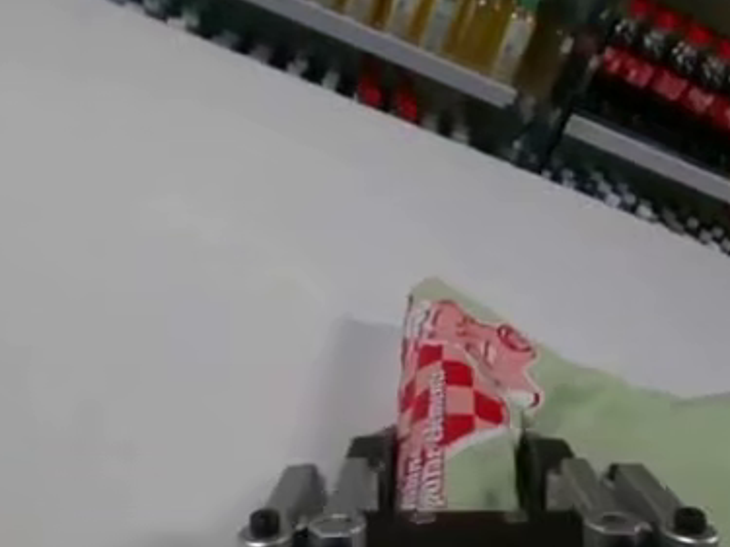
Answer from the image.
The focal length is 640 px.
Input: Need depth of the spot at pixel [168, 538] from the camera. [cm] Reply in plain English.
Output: The spot at pixel [168, 538] is at a depth of 18.2 cm.
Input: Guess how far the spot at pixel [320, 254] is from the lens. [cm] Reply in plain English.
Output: Relative to the camera, the spot at pixel [320, 254] sits at a depth of 32.7 cm.
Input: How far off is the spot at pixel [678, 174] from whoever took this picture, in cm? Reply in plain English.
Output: Looking through the camera, the spot at pixel [678, 174] is about 128.8 cm away.
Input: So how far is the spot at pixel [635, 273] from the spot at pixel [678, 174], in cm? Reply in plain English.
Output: The spot at pixel [635, 273] and the spot at pixel [678, 174] are 96.1 cm apart.
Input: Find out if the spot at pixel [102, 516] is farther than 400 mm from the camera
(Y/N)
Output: N.
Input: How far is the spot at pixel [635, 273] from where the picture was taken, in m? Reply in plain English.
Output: The spot at pixel [635, 273] appears at a camera distance of 0.464 m.
